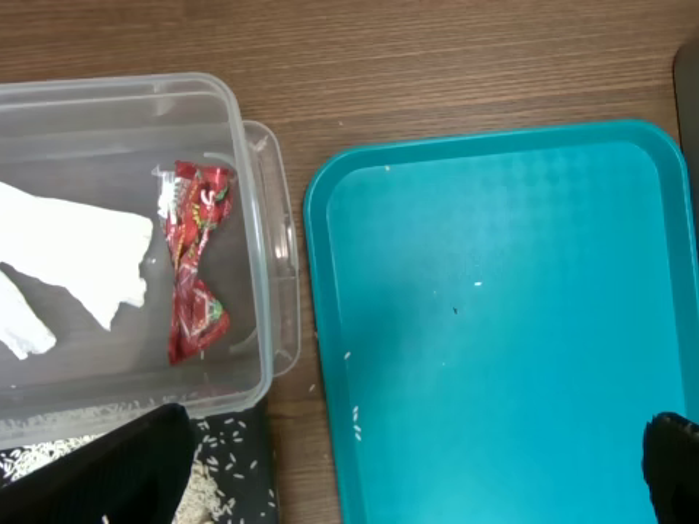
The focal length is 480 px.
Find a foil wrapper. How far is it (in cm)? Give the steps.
Location: (192, 262)
Endpoints: (195, 354), (199, 167)
Span in pixels = √((199 - 195)² + (354 - 167)²) = 187 px
True span ≈ 12.8 cm
Distance from the camera = focal length × true span / span in pixels = 480 × 12.8 / 187 = 32.9 cm
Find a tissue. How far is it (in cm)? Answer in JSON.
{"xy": [41, 270], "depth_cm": 30.7}
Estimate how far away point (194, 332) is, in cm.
32.5
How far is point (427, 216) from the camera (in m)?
0.365
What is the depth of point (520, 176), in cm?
37.4
